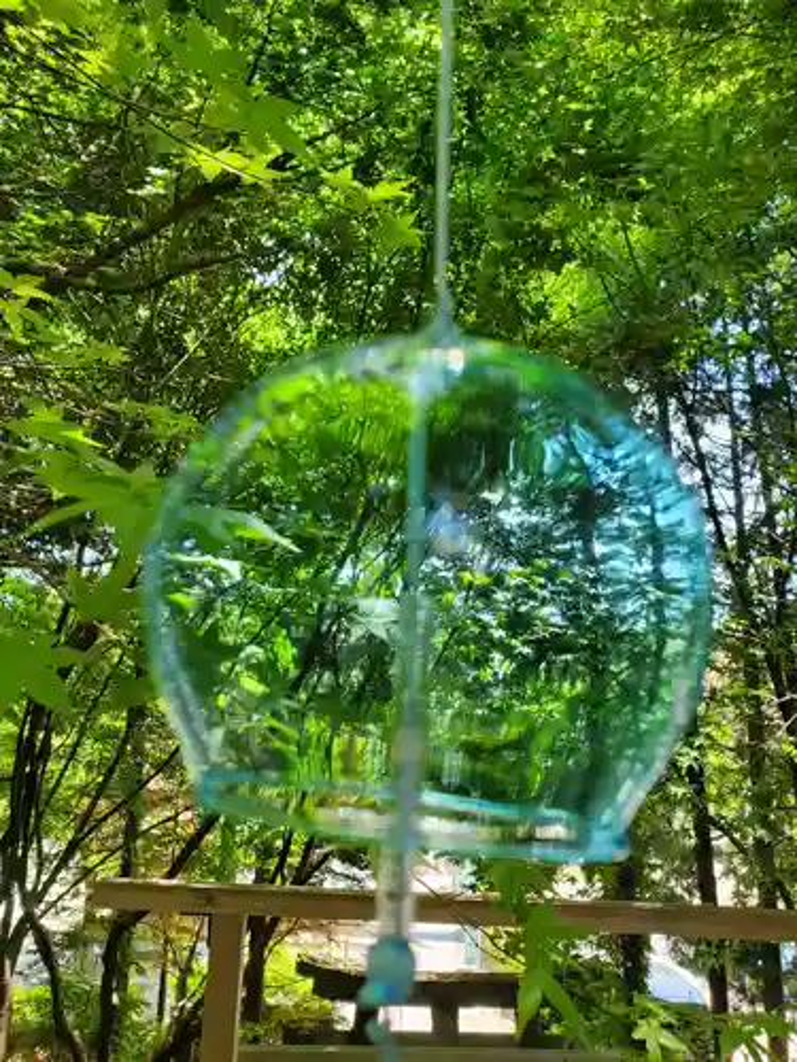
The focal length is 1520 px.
- Guess how far the surface at (349, 504) is from the lens. I need it in metres.
= 0.216
- I want to know how far the transparent glass dome at (496, 597) is from the camera. I need it in metres.
= 0.212
- Range to the surface at (283, 495) (metres)?
= 0.221
- How far away does the surface at (453, 478) sit from the point where this was shot (metres)?
= 0.212
- Give me the range from the camera to the surface at (530, 757). I need it in metres.
= 0.210
- Judging from the image, how far is the surface at (530, 757) from the transparent glass dome at (496, 597) (metres)?
= 0.022
